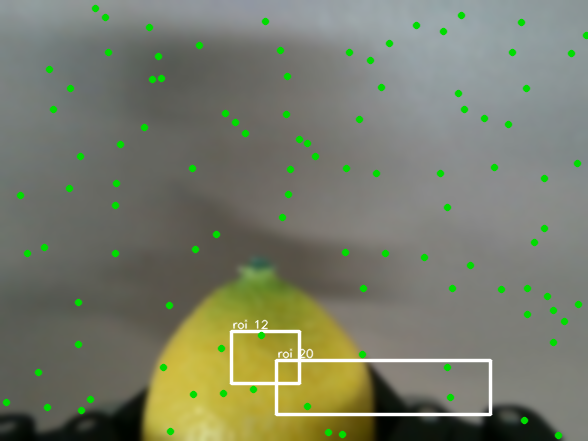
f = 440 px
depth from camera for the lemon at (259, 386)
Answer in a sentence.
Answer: In camera coordinates, the lemon at (259, 386) has a depth of 3.5 inches.
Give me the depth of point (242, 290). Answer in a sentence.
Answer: Point (242, 290) is at a depth of 4.3 inches.
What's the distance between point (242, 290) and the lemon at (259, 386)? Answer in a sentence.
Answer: The distance of point (242, 290) from the lemon at (259, 386) is about 1.0 inches.
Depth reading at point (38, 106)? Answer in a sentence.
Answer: Measured from the camera, point (38, 106) is 7.6 inches away.
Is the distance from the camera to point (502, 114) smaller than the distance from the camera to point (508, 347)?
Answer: yes
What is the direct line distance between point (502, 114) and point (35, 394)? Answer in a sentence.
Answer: Point (502, 114) and point (35, 394) are 11.1 inches apart.
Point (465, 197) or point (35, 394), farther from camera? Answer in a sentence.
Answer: Between point (465, 197) and point (35, 394), the more distant from the lens is point (35, 394).
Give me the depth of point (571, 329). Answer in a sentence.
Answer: The range from the camera to point (571, 329) is 8.5 inches.
